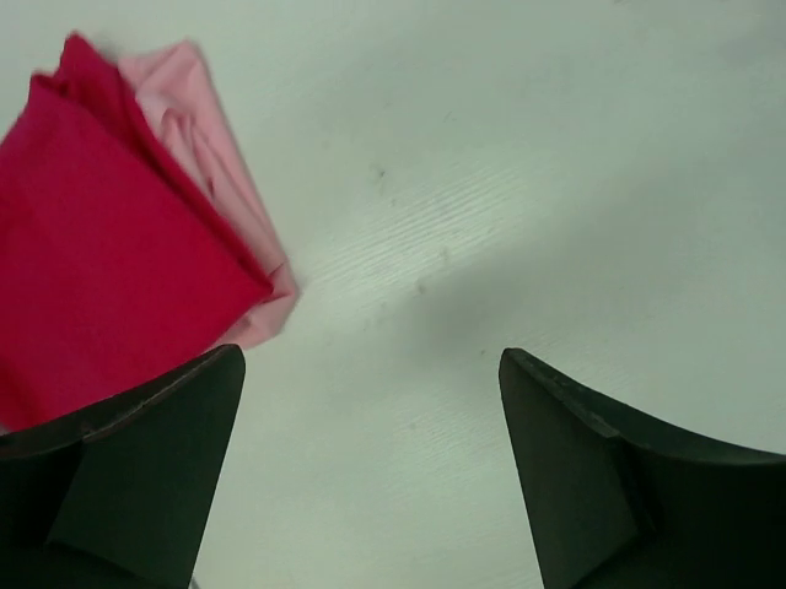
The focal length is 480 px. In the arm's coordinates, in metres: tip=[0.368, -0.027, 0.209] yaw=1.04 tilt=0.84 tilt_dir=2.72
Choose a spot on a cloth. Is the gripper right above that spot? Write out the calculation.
Cloth: pixel (170, 79)
Where the gripper would land: (415, 312)
Error right in the picture ≈ -0.180 m
Error up in the picture ≈ 0.171 m
Picture right, in the arm's axes = (cos(yaw), sin(yaw)) = (cos(1.04), sin(1.04)) = (0.506, 0.862)
Picture up, in the arm's axes = (-sin(yaw), cos(yaw)) = (-0.862, 0.506)
Move = error right × picture right + error up × picture up = -0.180 × (0.506, 0.862) + 0.171 × (-0.862, 0.506) = (-0.238, -0.069) m
Goal = tip + move = (0.368, -0.027) + (-0.238, -0.069) = (0.130, -0.096) m
Length of the move = √((-0.238)² + (-0.069)²) = 0.248 m
Lined up (within 0.02 m)? 0.248 ≥ 0.02, so no
